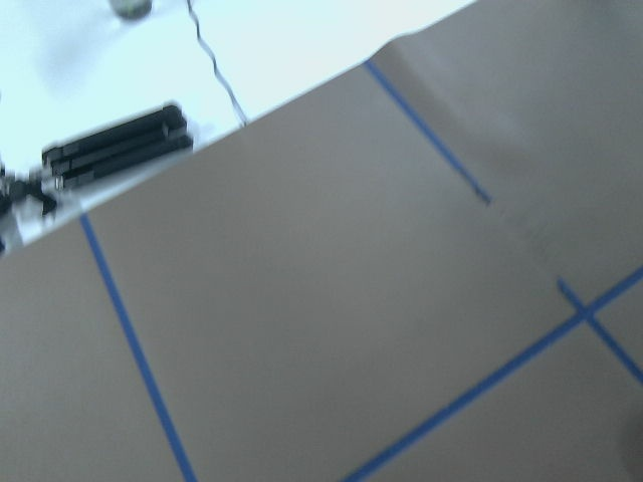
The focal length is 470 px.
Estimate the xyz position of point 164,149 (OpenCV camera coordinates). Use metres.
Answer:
(-0.186, -0.112, 0.552)

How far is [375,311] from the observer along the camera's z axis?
0.462 meters

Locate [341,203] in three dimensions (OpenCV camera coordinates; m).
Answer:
(0.021, -0.044, 0.511)

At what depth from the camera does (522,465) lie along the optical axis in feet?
1.324

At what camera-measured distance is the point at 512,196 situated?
1.643 feet

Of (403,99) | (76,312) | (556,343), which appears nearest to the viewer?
(556,343)

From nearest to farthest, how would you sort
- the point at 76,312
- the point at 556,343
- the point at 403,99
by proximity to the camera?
the point at 556,343 → the point at 76,312 → the point at 403,99

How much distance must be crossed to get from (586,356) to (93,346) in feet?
1.559

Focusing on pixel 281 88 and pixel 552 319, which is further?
pixel 281 88

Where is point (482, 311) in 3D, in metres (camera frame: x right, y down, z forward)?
(0.157, 0.066, 0.456)

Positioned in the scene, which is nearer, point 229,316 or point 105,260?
point 229,316

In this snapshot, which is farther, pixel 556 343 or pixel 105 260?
pixel 105 260

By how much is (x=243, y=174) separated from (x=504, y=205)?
288 millimetres

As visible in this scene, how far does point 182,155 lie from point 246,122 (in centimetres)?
8.5

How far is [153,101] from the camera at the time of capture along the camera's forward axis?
0.603 meters

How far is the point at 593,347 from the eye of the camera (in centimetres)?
43.6

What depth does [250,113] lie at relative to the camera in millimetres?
576

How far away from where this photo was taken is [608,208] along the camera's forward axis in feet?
1.601

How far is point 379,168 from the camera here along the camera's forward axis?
52.4cm

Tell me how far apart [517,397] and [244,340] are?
0.260 meters

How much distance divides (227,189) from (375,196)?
165 mm

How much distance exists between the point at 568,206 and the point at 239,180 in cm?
35.6

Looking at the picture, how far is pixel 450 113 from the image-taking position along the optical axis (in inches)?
21.45
